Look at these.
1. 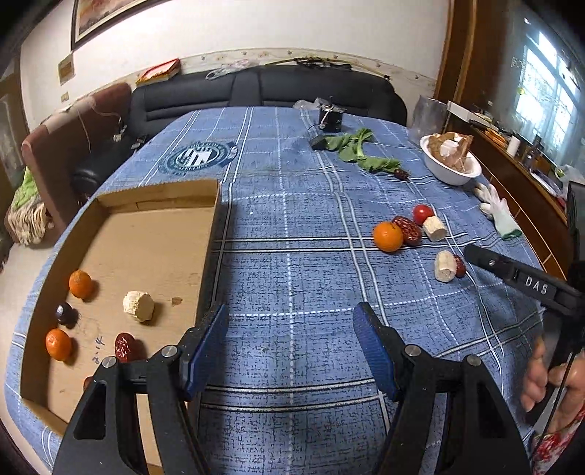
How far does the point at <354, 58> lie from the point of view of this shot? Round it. About 105 cm.
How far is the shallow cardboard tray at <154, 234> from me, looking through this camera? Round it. It's roughly 24 cm from the lens.
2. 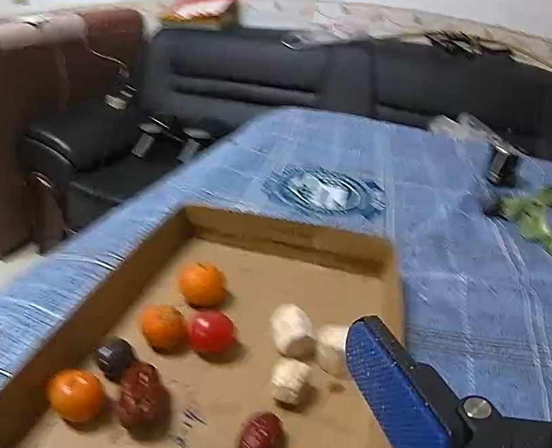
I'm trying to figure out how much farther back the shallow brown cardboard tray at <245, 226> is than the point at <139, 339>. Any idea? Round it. The shallow brown cardboard tray at <245, 226> sits 11 cm further back.
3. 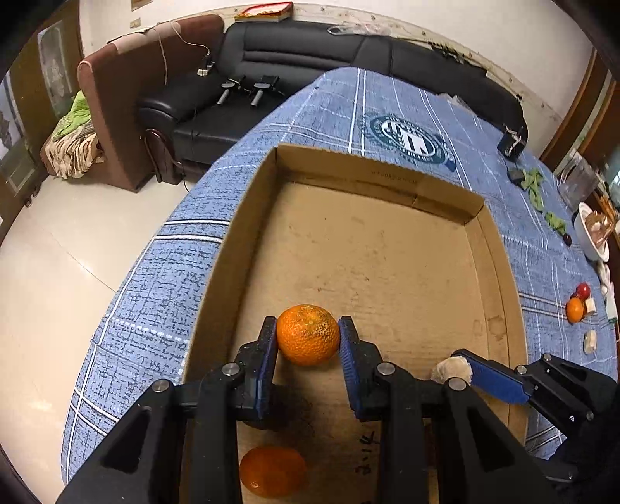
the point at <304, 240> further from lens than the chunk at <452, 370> yes
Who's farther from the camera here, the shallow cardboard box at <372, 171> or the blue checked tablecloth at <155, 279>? The shallow cardboard box is the farther one.
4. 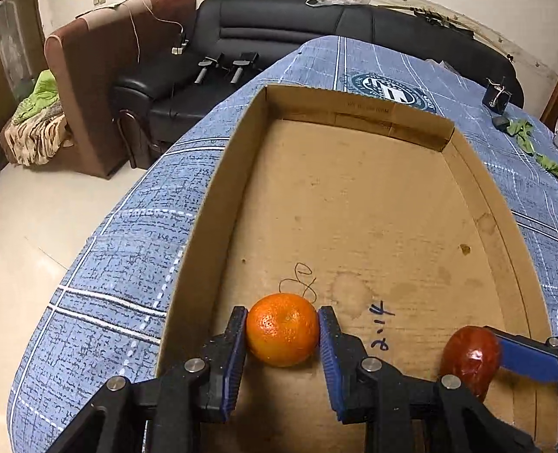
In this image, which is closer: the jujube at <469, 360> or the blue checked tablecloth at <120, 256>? Looks like the jujube.
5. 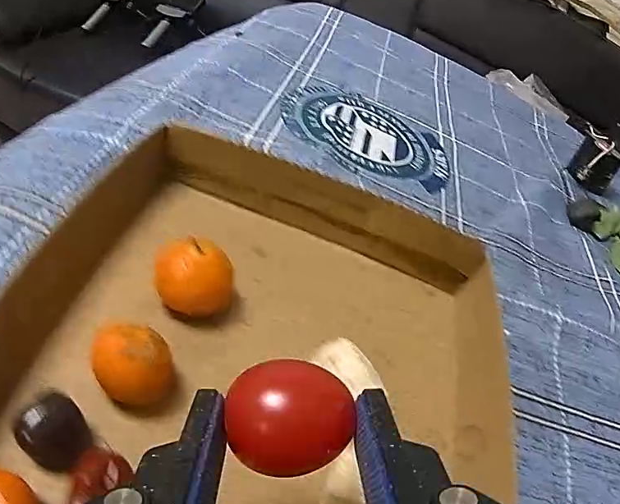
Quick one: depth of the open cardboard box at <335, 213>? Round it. 29 cm, roughly.
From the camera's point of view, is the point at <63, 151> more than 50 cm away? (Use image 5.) no
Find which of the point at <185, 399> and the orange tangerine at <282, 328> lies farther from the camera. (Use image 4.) The orange tangerine at <282, 328> is more distant.
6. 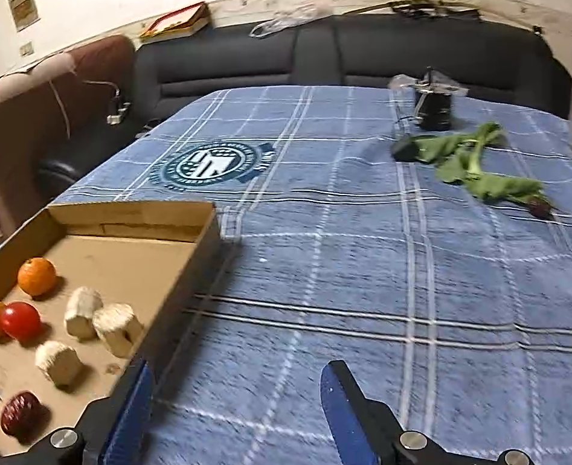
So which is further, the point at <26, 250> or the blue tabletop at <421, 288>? The more distant is the point at <26, 250>.
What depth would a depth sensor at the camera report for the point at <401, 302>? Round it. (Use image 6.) 24 cm.
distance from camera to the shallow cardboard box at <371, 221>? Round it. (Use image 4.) The depth is 17 cm.
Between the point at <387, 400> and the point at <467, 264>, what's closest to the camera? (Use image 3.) the point at <387, 400>
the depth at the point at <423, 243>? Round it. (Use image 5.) The camera is 29 cm from the point at <423, 243>.
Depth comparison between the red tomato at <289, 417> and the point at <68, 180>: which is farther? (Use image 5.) The point at <68, 180>, I'd say.
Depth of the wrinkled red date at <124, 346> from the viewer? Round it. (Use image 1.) Estimated at 13 cm.
